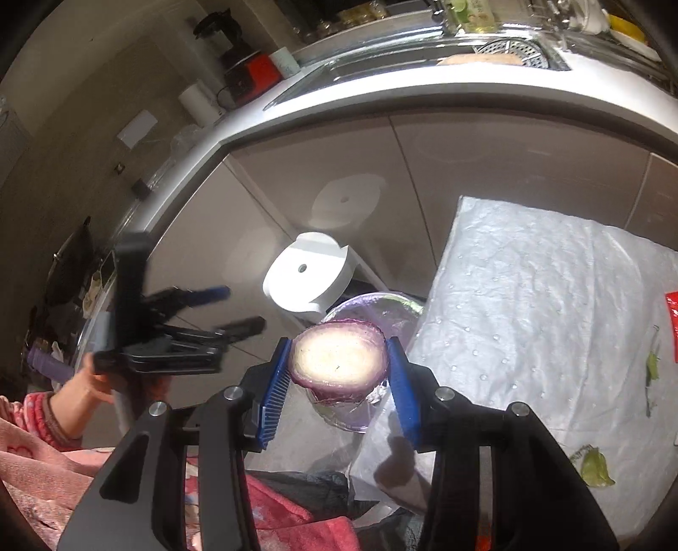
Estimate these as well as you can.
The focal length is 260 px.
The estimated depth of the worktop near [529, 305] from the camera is 226 millimetres.
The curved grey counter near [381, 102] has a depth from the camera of 349 millimetres.
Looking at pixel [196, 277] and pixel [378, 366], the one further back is pixel [196, 277].
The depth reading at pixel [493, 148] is 318 millimetres.
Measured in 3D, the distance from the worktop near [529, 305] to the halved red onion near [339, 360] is 238 millimetres.
